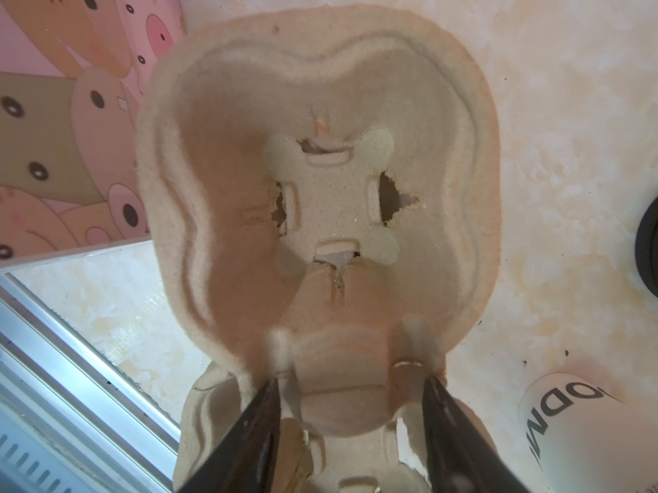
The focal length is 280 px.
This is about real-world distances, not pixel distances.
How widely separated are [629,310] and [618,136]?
118mm

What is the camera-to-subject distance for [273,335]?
0.095m

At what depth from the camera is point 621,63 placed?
16.5cm

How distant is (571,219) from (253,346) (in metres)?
0.220

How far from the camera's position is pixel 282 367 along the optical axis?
95mm

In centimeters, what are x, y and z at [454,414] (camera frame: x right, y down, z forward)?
(3.4, 4.2, 7.4)

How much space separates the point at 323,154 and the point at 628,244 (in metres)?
0.226

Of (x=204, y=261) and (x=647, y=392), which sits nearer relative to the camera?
(x=204, y=261)

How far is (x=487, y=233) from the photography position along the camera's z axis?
82mm

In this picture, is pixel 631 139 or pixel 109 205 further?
pixel 631 139

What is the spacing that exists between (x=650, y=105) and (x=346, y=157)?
222 mm

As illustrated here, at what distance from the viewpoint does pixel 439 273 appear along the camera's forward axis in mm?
93

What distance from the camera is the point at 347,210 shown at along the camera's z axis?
0.399 ft

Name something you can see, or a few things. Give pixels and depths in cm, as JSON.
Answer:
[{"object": "takeout coffee", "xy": [571, 431], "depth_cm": 15.9}, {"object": "brown pulp cup carrier", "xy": [319, 171], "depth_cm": 11.9}]

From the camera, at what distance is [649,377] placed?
192 mm

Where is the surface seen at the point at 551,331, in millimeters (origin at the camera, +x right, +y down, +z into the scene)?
(165, 59, 195)

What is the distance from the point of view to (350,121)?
103 millimetres

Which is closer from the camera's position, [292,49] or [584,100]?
[292,49]
